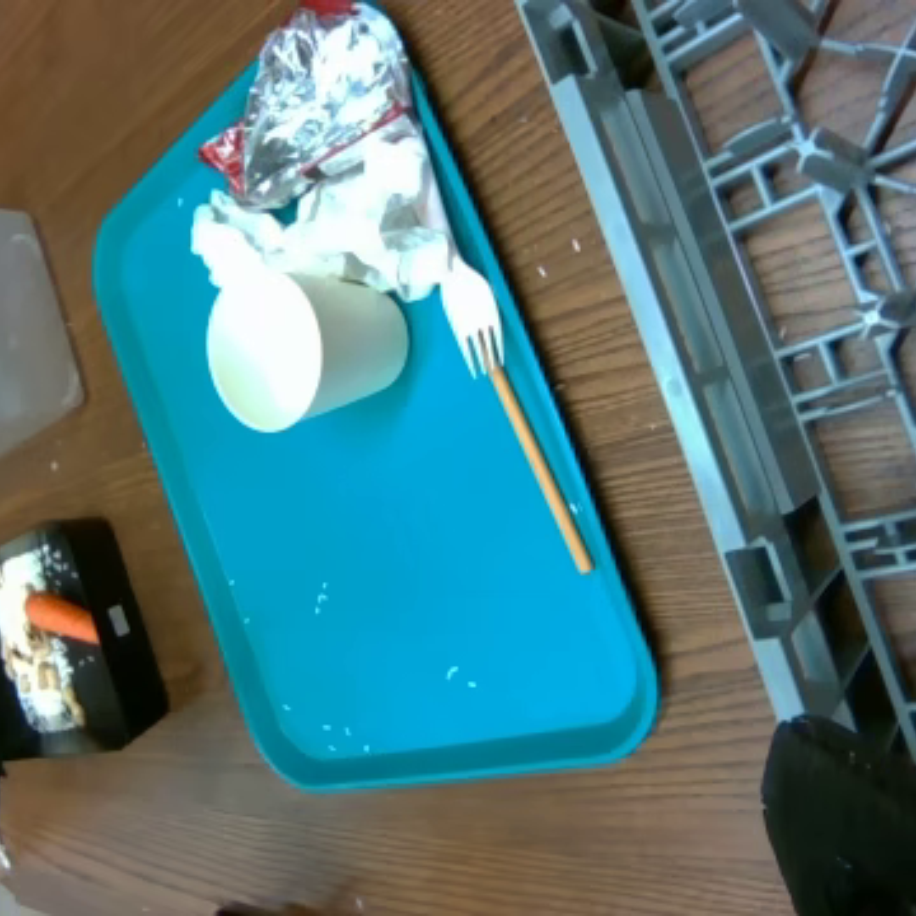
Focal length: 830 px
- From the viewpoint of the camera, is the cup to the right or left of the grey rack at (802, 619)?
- left
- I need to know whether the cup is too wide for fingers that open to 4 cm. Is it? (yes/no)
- yes
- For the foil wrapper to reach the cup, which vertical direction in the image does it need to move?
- down
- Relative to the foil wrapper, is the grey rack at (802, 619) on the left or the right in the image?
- right
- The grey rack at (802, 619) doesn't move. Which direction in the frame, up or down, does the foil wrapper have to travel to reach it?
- down
